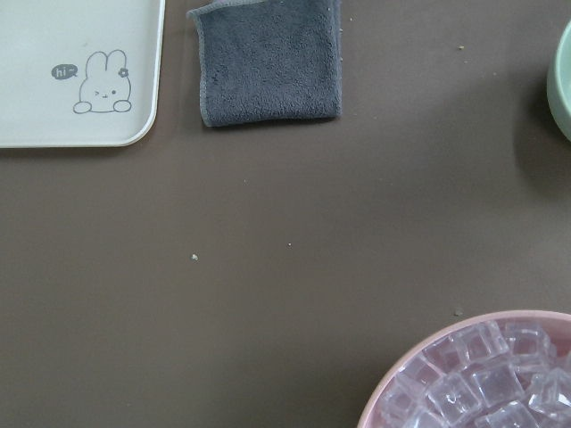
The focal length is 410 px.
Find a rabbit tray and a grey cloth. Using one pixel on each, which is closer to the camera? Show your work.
Rabbit tray: at (82, 61), depth ~ 40.3 cm
Grey cloth: at (270, 53), depth ~ 36.3 cm
Compare the depths: 36.3 < 40.3
Answer: grey cloth
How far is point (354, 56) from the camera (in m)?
0.361
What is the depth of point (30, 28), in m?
0.419
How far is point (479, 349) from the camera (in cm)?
25.4
